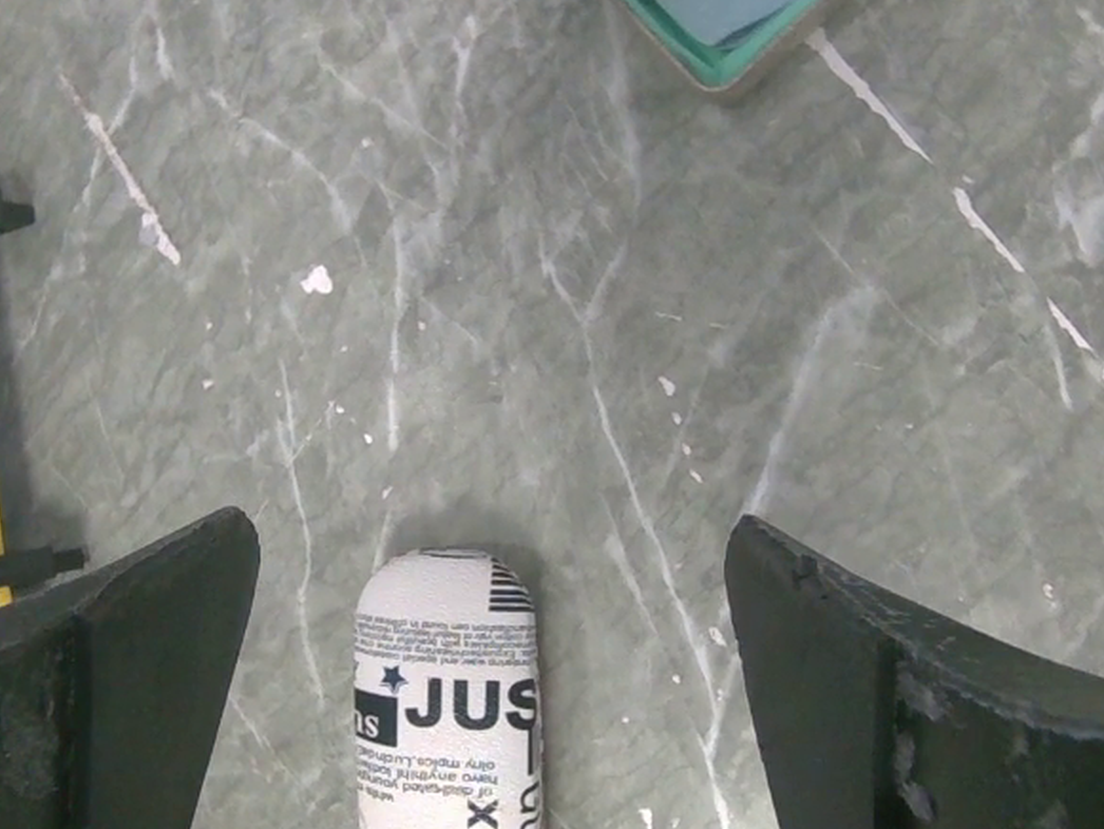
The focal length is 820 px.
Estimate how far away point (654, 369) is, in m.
0.269
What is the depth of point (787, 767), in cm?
11.4
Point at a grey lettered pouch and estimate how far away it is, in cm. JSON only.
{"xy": [449, 698], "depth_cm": 25.8}
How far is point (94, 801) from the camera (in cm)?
9.3
